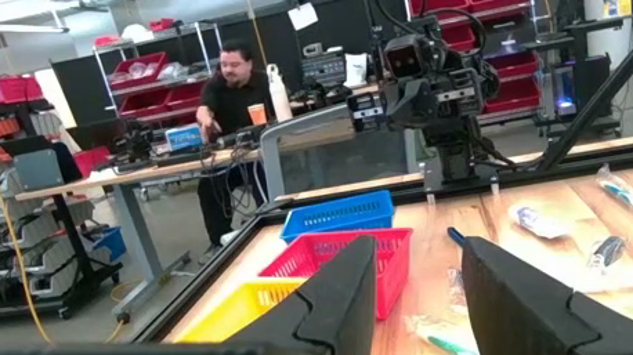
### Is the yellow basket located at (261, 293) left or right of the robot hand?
Left.

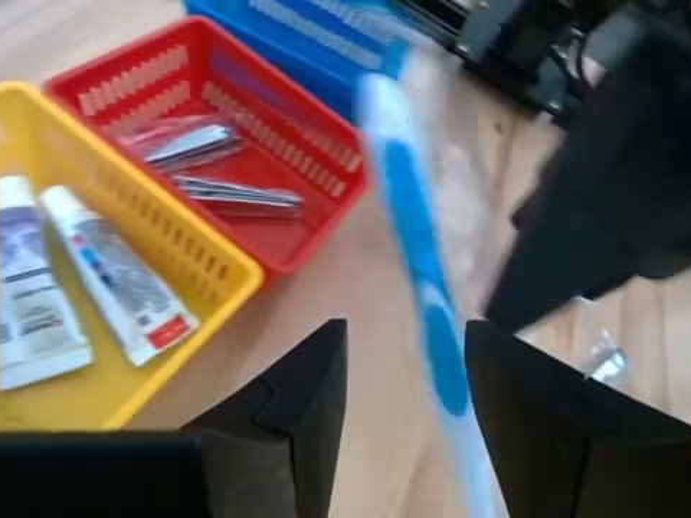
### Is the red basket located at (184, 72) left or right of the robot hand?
Left.

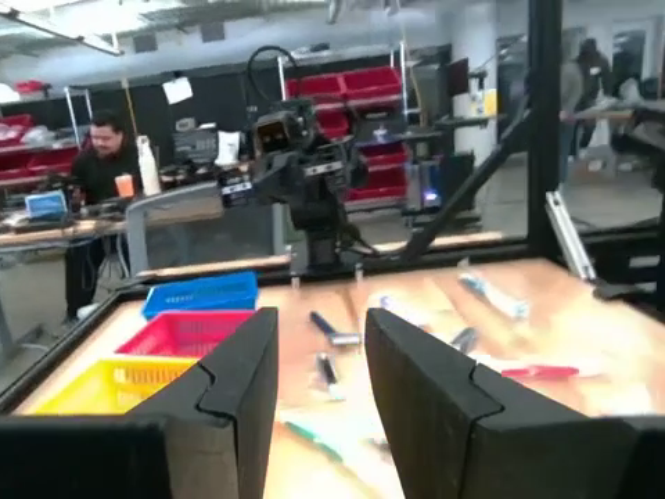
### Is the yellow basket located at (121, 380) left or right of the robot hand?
Left.

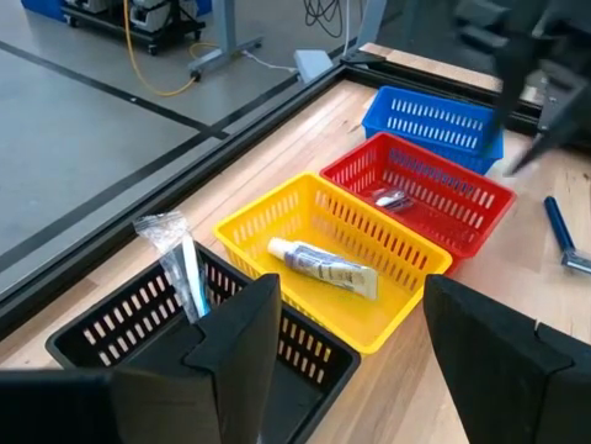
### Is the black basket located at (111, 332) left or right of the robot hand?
Left.

